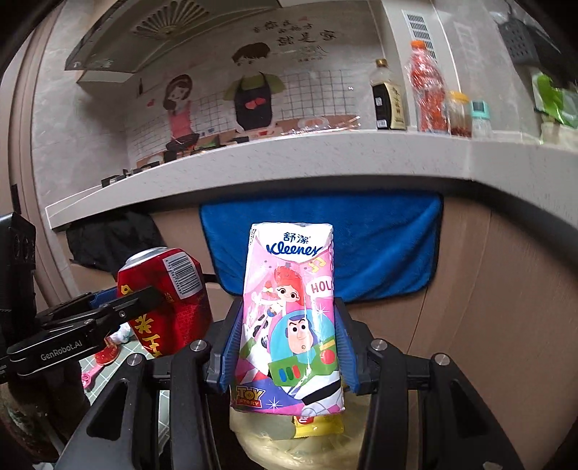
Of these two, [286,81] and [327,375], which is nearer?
[327,375]

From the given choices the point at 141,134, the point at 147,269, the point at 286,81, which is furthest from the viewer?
the point at 141,134

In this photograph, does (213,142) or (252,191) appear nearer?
(252,191)

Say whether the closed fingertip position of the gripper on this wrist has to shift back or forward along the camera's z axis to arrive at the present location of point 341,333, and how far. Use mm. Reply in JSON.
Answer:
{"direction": "back", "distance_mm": 36}

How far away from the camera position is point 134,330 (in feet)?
0.490

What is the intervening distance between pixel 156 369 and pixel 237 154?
262 mm

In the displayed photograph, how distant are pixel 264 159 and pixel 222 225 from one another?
124 mm

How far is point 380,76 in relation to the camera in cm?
44.1

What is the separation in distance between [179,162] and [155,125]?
3.082 feet

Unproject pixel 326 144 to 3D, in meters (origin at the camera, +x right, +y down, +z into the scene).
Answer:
(0.045, -0.118, 0.238)

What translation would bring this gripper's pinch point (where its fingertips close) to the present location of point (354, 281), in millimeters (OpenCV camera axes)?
(98, 18, 187)

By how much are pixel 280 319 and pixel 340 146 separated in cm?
21.1

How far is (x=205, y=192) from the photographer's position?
0.325m

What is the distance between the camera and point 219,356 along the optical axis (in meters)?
0.073

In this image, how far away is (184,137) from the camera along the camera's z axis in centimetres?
88.2

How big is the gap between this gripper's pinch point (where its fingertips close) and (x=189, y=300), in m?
0.090

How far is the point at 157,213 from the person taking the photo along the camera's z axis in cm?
37.0

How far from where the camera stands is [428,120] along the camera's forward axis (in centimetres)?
37.3

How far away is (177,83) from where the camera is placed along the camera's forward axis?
0.768m

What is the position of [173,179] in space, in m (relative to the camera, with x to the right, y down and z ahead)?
(-0.179, -0.102, 0.305)

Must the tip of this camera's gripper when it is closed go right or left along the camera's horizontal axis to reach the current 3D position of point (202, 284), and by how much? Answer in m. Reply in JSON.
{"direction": "left", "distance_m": 0.074}

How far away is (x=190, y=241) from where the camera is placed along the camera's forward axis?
375mm

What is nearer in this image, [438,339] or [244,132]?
[438,339]

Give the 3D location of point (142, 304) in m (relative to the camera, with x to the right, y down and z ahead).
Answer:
(-0.109, 0.044, 0.137)

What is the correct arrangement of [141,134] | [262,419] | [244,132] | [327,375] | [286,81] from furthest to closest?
[141,134]
[244,132]
[286,81]
[262,419]
[327,375]

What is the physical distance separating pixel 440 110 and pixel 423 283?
1.300ft
